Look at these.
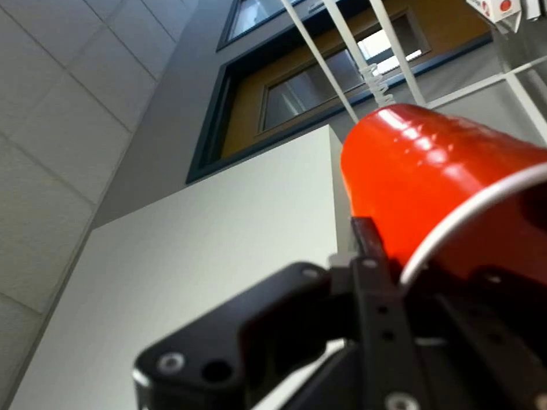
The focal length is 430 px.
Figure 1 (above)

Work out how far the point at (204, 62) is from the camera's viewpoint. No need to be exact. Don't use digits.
Two hundred sixty-five centimetres
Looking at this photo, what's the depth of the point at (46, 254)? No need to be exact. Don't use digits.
One hundred eighty-six centimetres
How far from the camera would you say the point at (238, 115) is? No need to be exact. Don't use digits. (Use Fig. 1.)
Two hundred twenty-four centimetres
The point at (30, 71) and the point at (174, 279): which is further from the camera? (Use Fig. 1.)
The point at (30, 71)
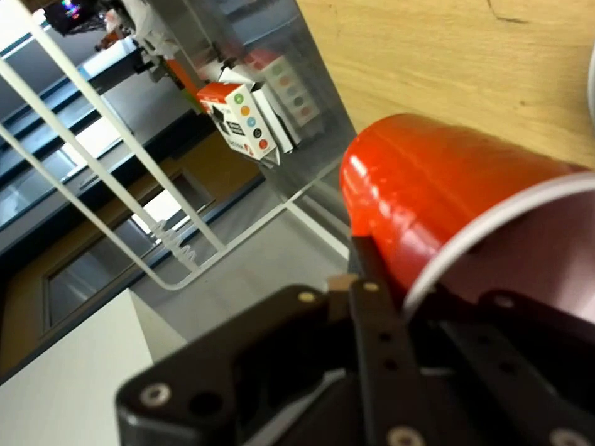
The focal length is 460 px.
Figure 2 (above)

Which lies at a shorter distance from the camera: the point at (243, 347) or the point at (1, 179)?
The point at (243, 347)
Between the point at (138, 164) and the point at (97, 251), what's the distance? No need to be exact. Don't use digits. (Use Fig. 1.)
One hundred three centimetres
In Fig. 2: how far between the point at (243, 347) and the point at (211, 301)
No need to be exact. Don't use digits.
One hundred twenty-four centimetres
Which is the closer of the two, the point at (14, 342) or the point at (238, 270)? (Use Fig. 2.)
The point at (238, 270)
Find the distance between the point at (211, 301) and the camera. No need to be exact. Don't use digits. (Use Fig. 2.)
One hundred thirty centimetres
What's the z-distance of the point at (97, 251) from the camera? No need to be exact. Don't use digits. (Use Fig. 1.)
One hundred twenty-seven centimetres
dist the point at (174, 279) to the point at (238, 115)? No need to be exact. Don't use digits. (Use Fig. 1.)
One hundred forty-one centimetres
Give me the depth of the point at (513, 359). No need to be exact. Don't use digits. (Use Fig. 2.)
Nine centimetres
